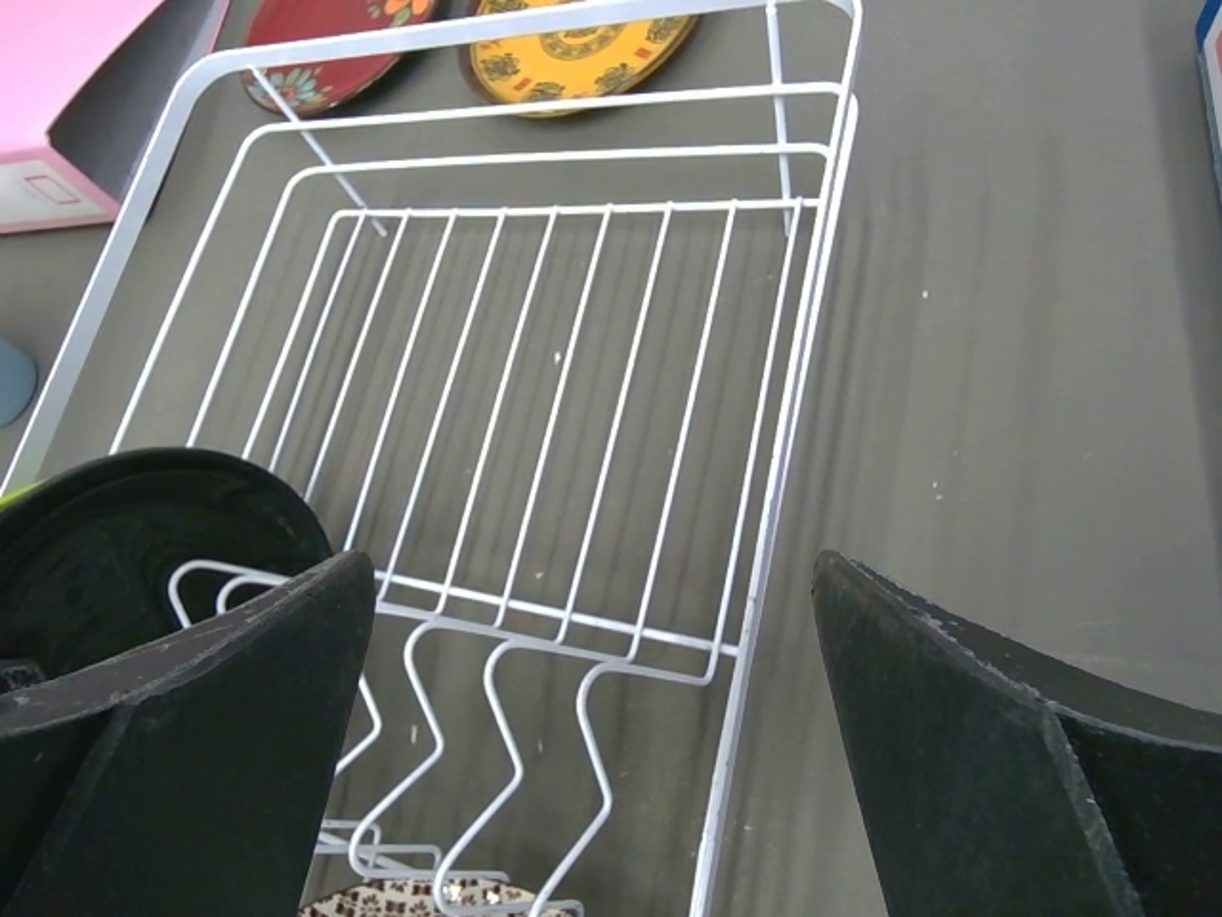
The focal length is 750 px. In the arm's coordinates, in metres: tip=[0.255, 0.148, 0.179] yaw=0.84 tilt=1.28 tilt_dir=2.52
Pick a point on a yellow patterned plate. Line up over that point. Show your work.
Yellow patterned plate: pixel (608, 58)
Going straight down, the gripper lands at: (743, 665)
Offset right in the image: about -0.049 m
Offset up in the image: about 0.328 m
Image right, in the arm's axes = (cos(yaw), sin(yaw)) = (cos(0.84), sin(0.84)) = (0.667, 0.745)
Image up, in the arm's axes = (-sin(yaw), cos(yaw)) = (-0.745, 0.667)
Move = offset right * image right + offset up * image up = -0.049 * (0.667, 0.745) + 0.328 * (-0.745, 0.667) = (-0.277, 0.182) m
New position = tip + move = (0.255, 0.148) + (-0.277, 0.182) = (-0.022, 0.330) m
Distance to move = sqrt((-0.277)^2 + 0.182^2) = 0.331 m
Lined up before moving (within 0.02 m)? 0.331 >= 0.02, so no
